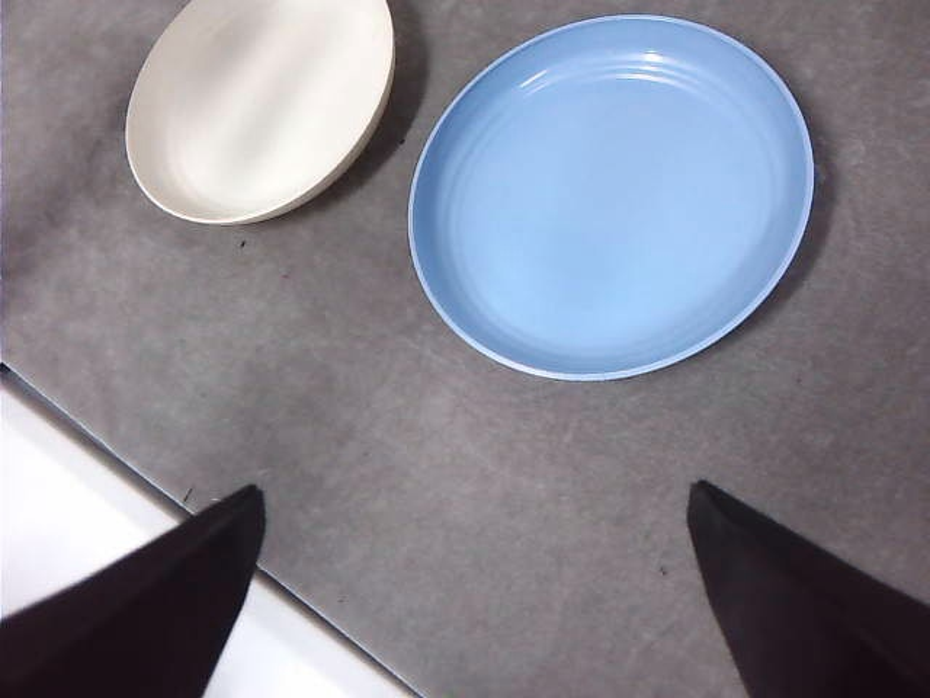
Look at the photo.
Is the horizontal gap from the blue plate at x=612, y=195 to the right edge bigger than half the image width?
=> no
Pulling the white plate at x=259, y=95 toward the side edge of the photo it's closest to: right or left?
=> left
